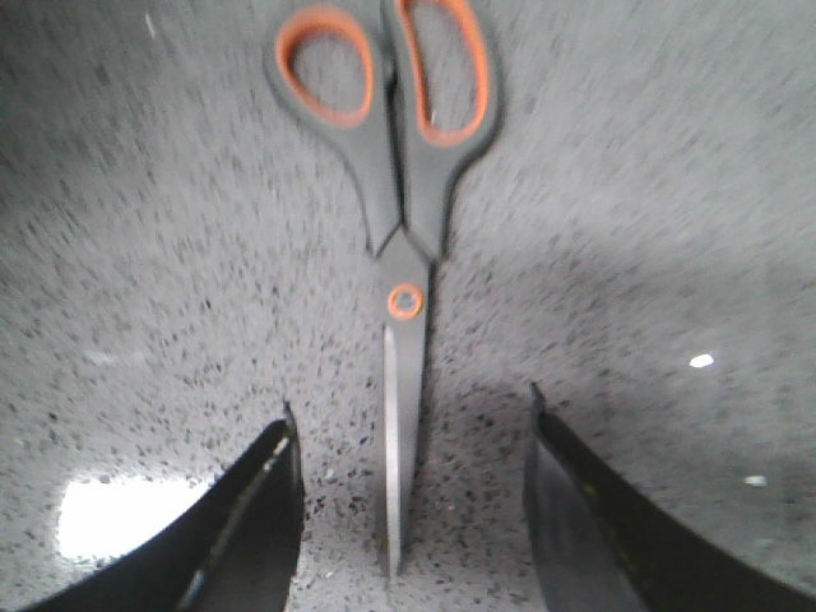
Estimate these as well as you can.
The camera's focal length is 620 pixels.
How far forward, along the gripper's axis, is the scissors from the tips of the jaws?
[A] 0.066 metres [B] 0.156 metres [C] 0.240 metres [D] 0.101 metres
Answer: D
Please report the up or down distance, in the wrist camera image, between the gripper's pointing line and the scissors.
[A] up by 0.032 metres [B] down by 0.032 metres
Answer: A
